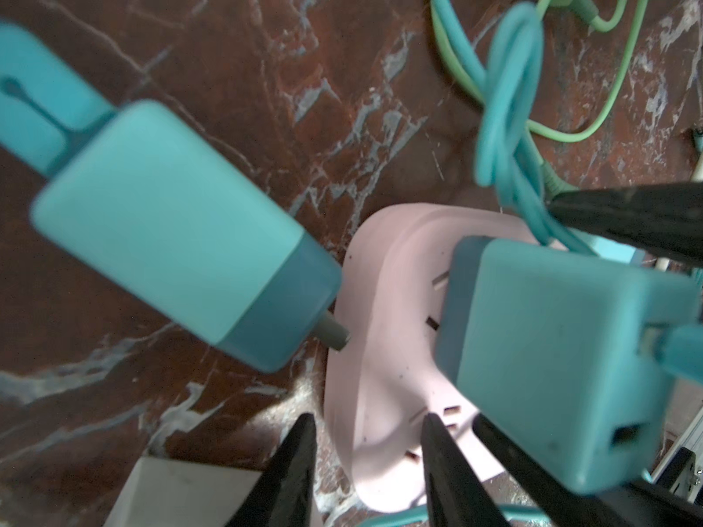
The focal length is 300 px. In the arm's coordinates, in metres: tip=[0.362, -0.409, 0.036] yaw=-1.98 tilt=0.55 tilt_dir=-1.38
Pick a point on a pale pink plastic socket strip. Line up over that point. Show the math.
Pale pink plastic socket strip: pixel (386, 385)
Where the gripper would land: (366, 433)
Gap right in the image ≈ 0.004 m
Gap up in the image ≈ 0.017 m
Image right, in the arm's axes = (cos(yaw), sin(yaw)) = (cos(-1.98), sin(-1.98)) = (-0.398, -0.917)
Image up, in the arm's axes = (-sin(yaw), cos(yaw)) = (0.917, -0.398)
Move = gap right × image right + gap up × image up = 0.004 × (-0.398, -0.917) + 0.017 × (0.917, -0.398) = (0.014, -0.010) m
Target = tip + move = (0.362, -0.409) + (0.014, -0.010) = (0.376, -0.419) m
Distance to move = √(0.014² + (-0.010)²) = 0.017 m
Lined up to begin with (within 0.02 m)? 0.017 < 0.02, so yes
